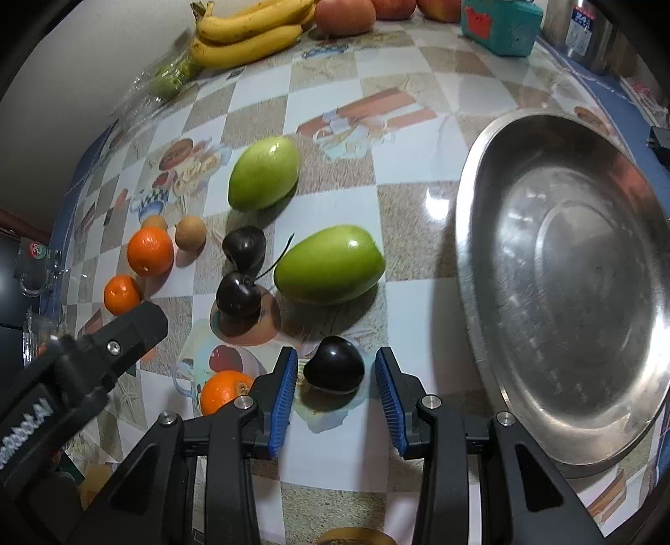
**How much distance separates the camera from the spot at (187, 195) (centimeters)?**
19.1 centimeters

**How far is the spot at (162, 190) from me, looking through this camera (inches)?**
8.0 inches

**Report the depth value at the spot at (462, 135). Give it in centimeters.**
14.1 centimeters

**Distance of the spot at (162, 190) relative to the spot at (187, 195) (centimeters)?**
4.7 centimeters

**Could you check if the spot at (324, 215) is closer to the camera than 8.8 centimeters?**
no

